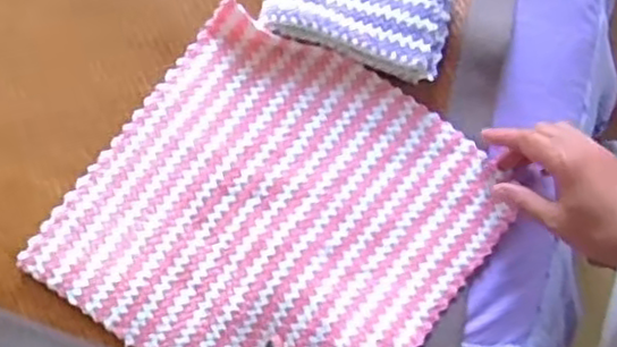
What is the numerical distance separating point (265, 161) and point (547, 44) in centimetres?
25.7

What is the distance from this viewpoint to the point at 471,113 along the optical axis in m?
0.60

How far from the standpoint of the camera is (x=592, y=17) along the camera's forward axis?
0.65m

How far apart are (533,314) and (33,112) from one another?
0.45 m

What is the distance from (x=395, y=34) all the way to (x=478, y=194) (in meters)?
0.14

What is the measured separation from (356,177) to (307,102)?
0.07 metres

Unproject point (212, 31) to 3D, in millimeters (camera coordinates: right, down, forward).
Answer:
(-79, -118, 622)

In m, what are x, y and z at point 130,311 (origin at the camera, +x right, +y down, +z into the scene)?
(-0.139, 0.109, 0.580)

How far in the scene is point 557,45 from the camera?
62.3cm

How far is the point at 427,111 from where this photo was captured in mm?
596

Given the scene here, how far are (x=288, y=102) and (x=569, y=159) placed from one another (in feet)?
0.74

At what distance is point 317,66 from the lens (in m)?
0.61

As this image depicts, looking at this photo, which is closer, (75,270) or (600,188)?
(600,188)

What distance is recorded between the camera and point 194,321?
1.904 feet

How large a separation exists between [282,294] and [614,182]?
261 millimetres

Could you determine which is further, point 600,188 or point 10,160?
point 10,160

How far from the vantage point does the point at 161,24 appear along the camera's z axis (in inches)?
24.97

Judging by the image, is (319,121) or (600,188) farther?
(319,121)

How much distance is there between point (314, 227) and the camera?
0.58m

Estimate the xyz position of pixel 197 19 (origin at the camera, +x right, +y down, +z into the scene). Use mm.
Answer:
(-93, -129, 630)

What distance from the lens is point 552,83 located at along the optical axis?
619 mm
